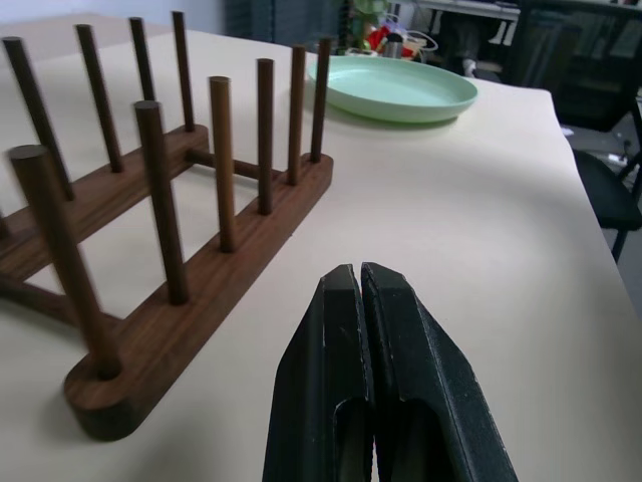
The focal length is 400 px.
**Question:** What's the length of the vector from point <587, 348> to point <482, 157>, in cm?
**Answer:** About 21.3 cm

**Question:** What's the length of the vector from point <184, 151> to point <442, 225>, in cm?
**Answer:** About 18.5 cm

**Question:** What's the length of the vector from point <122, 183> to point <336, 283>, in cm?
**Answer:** About 19.7 cm

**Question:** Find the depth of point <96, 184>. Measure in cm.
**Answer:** About 22.9 cm

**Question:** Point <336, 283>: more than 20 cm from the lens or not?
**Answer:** No

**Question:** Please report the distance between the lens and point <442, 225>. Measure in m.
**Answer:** About 0.258 m

